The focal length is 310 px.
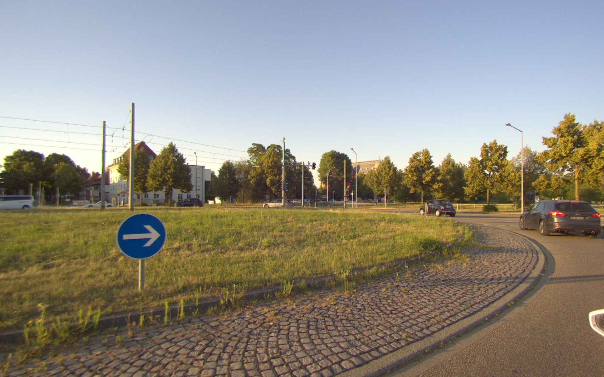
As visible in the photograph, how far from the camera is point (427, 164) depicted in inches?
1947

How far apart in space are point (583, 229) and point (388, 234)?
28.2 ft

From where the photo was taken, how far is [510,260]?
22.4 ft

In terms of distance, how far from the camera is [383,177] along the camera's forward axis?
61.4 meters

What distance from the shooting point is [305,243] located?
7909mm

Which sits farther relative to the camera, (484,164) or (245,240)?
(484,164)

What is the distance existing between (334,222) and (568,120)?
35.8 m

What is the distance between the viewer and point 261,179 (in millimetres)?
62102

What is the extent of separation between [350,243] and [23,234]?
8.61 meters

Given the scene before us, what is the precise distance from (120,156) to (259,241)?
2761 inches

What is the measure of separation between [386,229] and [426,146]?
145 ft

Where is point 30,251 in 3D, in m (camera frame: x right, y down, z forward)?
(-5.24, 1.11, 5.92)

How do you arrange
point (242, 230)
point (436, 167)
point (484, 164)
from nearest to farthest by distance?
point (242, 230) → point (484, 164) → point (436, 167)

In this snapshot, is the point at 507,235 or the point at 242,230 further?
the point at 507,235

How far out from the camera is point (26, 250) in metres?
5.99

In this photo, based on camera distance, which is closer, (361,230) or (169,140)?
(361,230)

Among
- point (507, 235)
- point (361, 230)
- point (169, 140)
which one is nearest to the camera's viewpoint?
point (361, 230)

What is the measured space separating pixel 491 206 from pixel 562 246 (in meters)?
37.0

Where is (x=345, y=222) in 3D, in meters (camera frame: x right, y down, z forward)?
(1.69, 1.25, 12.64)

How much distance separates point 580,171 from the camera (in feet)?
106

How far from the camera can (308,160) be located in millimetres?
44439

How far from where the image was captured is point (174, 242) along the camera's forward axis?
6853 mm

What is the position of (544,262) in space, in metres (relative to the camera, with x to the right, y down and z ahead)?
(5.40, 1.55, 6.98)
